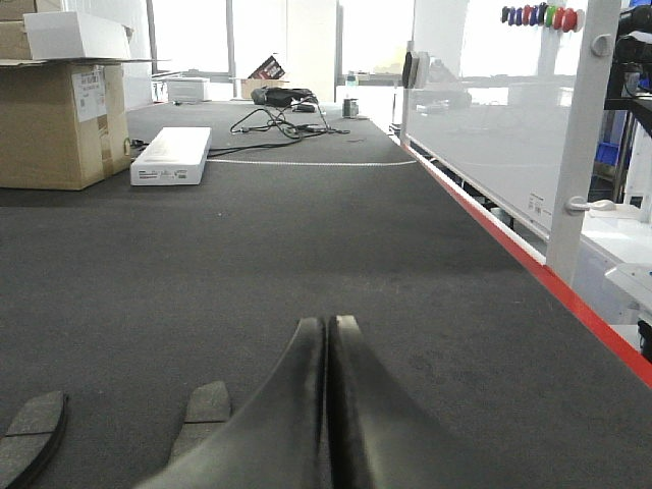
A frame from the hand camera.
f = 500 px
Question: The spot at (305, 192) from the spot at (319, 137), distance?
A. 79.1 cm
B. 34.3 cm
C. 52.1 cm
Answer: A

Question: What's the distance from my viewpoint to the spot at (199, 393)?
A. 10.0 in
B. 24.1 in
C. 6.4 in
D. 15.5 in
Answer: D

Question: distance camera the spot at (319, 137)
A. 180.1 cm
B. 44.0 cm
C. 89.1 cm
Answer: A

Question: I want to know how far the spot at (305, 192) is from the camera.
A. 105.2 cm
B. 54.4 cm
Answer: A

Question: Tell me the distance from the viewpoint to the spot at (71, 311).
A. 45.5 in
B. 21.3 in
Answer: B

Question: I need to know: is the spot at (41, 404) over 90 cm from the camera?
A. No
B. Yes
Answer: A

